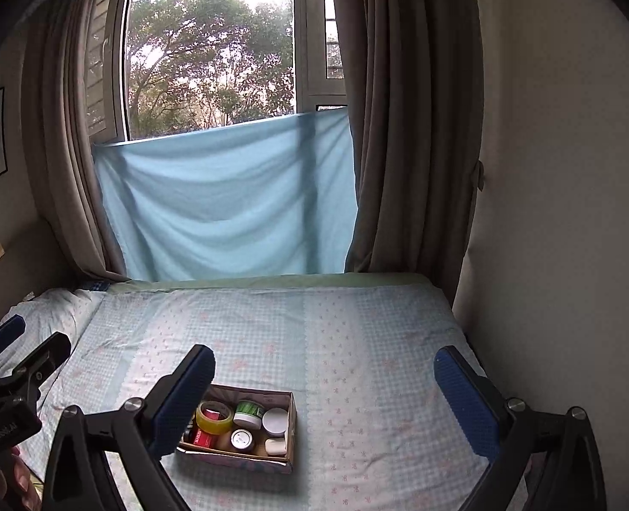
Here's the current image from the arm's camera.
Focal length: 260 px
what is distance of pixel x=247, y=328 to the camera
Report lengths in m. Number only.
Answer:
0.824
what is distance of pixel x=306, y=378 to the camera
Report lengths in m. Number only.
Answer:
0.659
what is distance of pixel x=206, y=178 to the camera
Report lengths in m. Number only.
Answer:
1.059
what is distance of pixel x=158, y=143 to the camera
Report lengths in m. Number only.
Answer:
0.959
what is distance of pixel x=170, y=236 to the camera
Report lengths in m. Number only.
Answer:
1.189
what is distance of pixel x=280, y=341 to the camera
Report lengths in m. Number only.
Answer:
0.777
